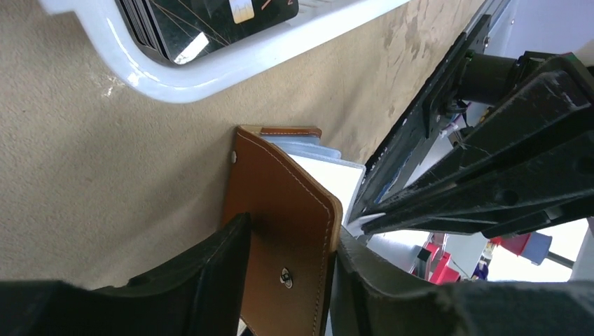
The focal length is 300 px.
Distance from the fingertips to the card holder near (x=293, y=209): 3.0 centimeters.
